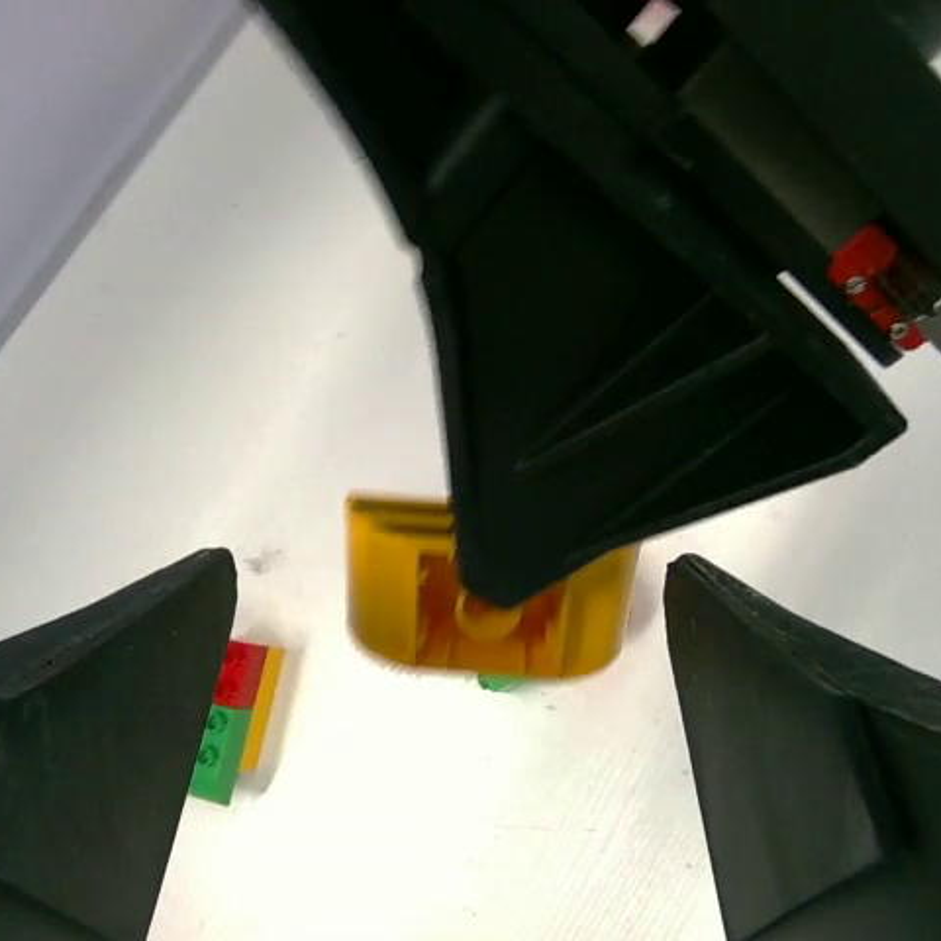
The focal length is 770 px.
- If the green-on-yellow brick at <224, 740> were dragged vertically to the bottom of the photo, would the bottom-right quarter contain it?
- no
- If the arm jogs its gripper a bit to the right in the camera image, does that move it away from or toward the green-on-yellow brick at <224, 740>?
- away from
